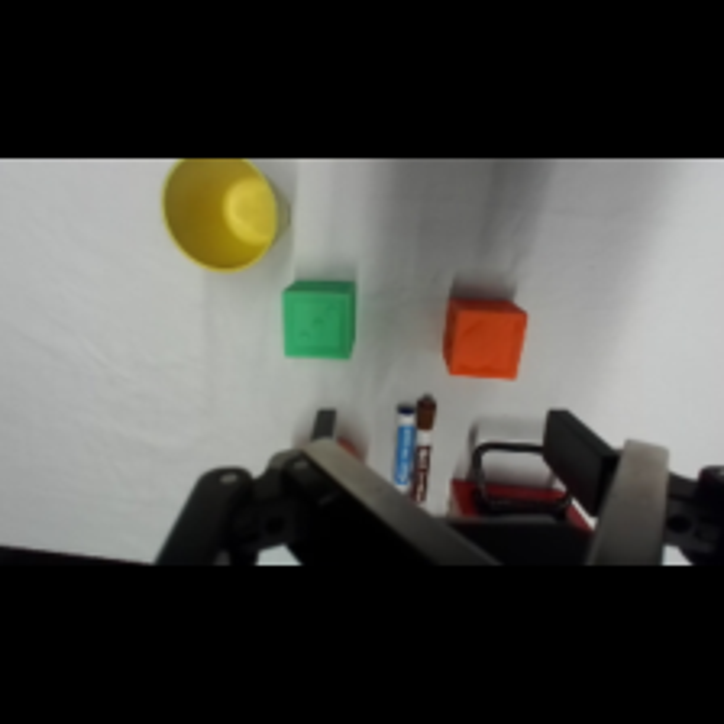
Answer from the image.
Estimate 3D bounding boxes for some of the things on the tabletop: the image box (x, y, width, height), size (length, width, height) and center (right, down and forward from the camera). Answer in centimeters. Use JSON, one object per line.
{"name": "orange cube", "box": [443, 301, 84, 77], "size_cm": [6.0, 5.9, 5.2], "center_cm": [9.9, -2.4, 33.8]}
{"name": "green cube", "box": [284, 281, 72, 78], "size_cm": [6.1, 5.6, 5.1], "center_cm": [-3.2, -4.0, 34.1]}
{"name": "yellow cup", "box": [165, 158, 123, 114], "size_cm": [8.1, 7.2, 7.5], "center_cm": [-9.9, -11.3, 30.7]}
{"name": "brown marker", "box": [410, 394, 26, 110], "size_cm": [11.7, 1.8, 1.6], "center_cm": [6.2, 9.0, 39.9]}

